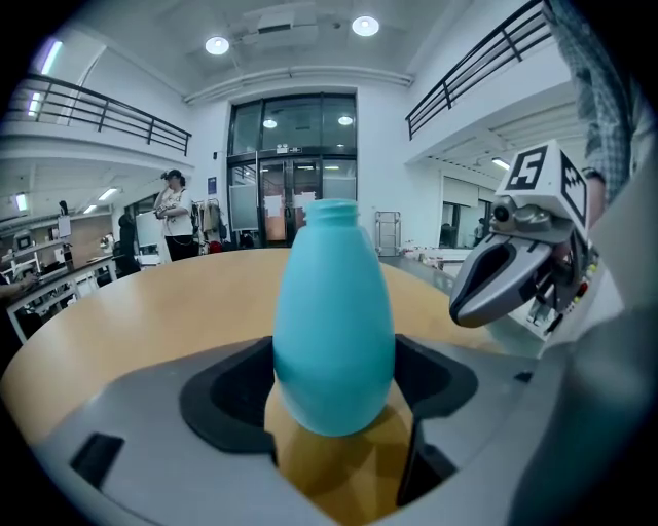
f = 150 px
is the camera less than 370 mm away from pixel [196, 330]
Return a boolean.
true
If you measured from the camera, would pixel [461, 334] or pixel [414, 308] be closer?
pixel [461, 334]
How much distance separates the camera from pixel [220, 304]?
240 mm
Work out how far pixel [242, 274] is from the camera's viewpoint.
394 mm
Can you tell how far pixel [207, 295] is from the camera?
269 mm
